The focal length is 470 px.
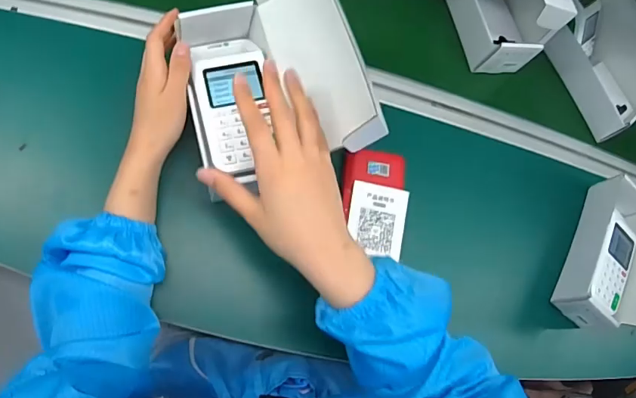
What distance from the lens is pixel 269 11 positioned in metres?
0.44

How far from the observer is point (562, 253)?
1.925ft

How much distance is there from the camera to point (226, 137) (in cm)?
41.7

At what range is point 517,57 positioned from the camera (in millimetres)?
571

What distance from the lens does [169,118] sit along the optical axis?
40.8cm

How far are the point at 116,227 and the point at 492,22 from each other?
51.9 cm

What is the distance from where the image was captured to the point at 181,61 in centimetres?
41.3

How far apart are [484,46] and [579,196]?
255mm

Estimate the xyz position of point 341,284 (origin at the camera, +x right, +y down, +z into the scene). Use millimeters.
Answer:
(20, 66, 364)

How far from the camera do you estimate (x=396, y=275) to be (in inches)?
15.21

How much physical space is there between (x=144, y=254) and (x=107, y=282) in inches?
1.67

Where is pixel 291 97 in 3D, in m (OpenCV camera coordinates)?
(-0.021, -0.083, 0.377)

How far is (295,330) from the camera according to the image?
0.50m

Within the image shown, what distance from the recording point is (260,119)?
0.36 m

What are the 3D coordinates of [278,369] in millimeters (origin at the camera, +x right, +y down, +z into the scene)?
(-36, 191, 498)

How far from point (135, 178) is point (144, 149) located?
0.089 feet

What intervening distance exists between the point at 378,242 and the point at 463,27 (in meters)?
0.33
